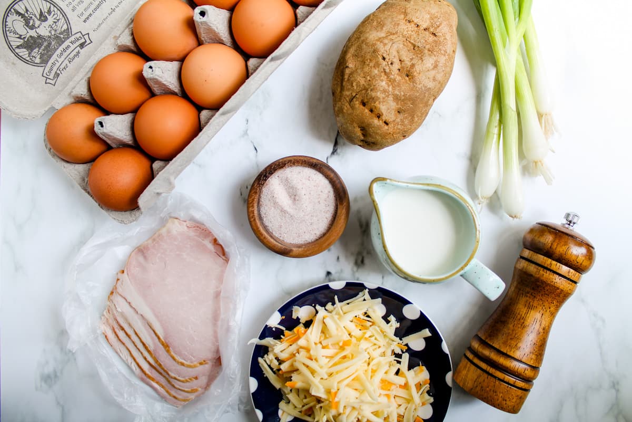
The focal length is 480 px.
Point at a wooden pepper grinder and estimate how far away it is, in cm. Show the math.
Location: (525, 315)
Edge pixels: (484, 400), (575, 214)
Span in the image = sqrt((575 - 484)^2 + (400 - 214)^2) = 207 px
Physical span ≈ 14.5 cm
Depth = focal length * physical span / span in the image = 480 * 14.5 / 207 = 33.6 cm
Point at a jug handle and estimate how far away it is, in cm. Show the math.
Location: (483, 279)
Edge pixels: (467, 266), (500, 294)
Span in the image = sqrt((500 - 467)^2 + (294 - 266)^2) = 43 px
Physical span ≈ 3.0 cm
Depth = focal length * physical span / span in the image = 480 * 3.0 / 43 = 33.5 cm
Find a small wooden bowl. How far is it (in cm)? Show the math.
Location: (319, 241)
Edge pixels: (255, 232), (344, 186)
Span in the image = sqrt((344 - 255)^2 + (232 - 186)^2) = 100 px
Physical span ≈ 7.3 cm
Depth = focal length * physical span / span in the image = 480 * 7.3 / 100 = 35.0 cm
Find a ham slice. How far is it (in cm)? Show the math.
Location: (169, 310)
Edge pixels: (165, 400), (177, 219)
Span in the image = sqrt((177 - 165)^2 + (400 - 219)^2) = 181 px
Physical span ≈ 14.2 cm
Depth = focal length * physical span / span in the image = 480 * 14.2 / 181 = 37.7 cm
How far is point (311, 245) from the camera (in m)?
0.348
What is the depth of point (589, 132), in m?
0.382
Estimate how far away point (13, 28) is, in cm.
36.4
